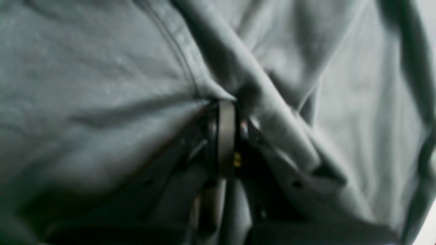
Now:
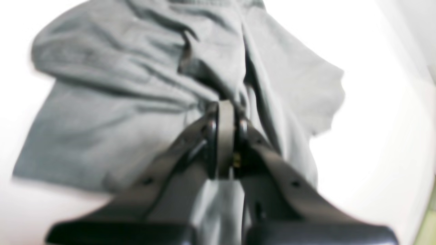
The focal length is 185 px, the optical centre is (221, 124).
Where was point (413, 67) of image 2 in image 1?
out of view
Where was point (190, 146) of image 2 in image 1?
on the gripper
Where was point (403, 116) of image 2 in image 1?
out of view
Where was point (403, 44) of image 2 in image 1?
out of view
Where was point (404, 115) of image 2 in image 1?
out of view
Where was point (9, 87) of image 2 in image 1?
out of view
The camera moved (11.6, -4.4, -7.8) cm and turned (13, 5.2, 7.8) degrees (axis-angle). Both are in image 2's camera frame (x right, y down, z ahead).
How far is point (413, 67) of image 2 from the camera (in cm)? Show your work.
In image 1: out of view, so can't triangulate
Estimated depth ≈ 39.1 cm
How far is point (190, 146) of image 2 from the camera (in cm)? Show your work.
In image 1: it moves with the camera, so can't triangulate
Estimated depth ≈ 8.3 cm
